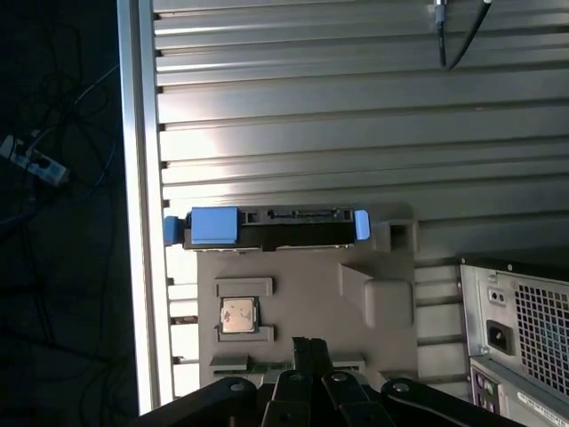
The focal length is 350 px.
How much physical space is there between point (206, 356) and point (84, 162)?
1081 mm

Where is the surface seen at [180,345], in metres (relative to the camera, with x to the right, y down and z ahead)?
(-0.106, 0.129, 0.355)

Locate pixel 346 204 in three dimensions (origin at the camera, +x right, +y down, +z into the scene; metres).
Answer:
(0.064, -0.014, 0.363)

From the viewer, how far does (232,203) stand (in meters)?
0.361

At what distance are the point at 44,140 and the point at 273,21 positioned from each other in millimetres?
1145

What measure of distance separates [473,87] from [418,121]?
71 millimetres

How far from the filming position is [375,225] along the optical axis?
13.57 inches

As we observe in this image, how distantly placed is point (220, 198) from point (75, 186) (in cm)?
104.2

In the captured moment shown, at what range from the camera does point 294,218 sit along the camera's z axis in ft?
0.675

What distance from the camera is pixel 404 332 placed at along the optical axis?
1.158 feet

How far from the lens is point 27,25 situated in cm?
120.2

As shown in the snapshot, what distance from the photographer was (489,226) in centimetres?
36.4

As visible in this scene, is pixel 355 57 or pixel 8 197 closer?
pixel 355 57

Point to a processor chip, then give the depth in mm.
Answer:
(239, 315), 340 mm

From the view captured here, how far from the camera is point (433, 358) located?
358 mm

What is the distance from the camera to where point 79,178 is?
1180mm

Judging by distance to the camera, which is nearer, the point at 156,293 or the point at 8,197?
the point at 156,293

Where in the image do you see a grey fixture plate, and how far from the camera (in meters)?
[301,284], 0.352 meters

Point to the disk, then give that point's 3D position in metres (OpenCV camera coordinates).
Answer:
(276, 227), at (-0.005, 0.005, 0.205)
